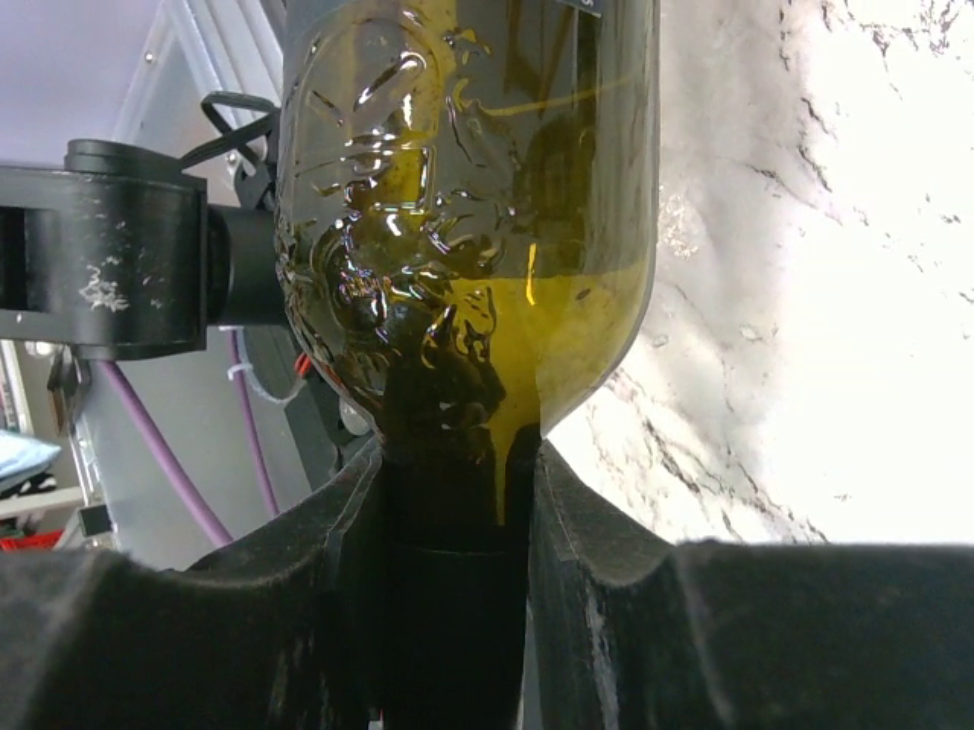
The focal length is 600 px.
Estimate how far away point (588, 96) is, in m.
0.092
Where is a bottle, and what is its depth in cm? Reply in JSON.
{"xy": [467, 181], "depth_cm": 8.9}
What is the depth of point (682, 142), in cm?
20.4
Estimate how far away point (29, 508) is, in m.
1.504
